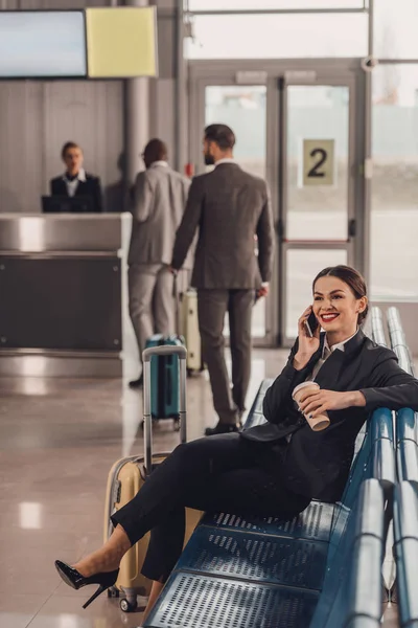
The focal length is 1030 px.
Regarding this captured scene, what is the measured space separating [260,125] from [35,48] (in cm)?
223

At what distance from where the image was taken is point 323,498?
10.3ft

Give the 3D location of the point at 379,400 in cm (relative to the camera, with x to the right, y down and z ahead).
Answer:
(49, 25, 297)

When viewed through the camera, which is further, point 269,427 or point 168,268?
point 168,268

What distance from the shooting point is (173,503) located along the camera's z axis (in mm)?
3137

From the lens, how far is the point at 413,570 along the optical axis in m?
1.54

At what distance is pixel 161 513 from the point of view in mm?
3117

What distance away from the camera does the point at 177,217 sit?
7.86m

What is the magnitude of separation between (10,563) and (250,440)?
1224 mm

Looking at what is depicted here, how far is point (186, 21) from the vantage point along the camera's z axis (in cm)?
992

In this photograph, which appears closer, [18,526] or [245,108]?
[18,526]

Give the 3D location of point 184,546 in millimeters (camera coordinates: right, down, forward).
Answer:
(-77, 731, 3244)

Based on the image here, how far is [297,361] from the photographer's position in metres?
3.31

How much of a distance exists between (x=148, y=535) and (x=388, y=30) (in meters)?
7.26

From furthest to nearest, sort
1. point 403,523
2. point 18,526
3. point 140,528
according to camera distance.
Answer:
point 18,526, point 140,528, point 403,523

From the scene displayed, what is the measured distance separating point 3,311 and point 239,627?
243 inches

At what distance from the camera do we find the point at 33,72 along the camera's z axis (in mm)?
9328

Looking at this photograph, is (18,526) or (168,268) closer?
(18,526)

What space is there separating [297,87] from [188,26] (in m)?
1.21

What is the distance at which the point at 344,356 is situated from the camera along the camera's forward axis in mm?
3225

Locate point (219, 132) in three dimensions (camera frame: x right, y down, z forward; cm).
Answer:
(6, -106, 603)

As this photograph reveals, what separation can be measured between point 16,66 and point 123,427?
14.0 feet

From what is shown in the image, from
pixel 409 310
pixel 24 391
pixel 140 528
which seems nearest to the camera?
pixel 140 528
